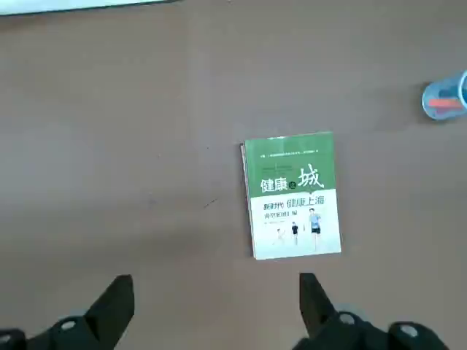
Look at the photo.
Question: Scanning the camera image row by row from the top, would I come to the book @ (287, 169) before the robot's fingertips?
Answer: yes

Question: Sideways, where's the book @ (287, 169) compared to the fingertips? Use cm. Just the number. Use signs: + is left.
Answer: -11.1

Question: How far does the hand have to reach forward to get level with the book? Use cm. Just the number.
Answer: 40.4

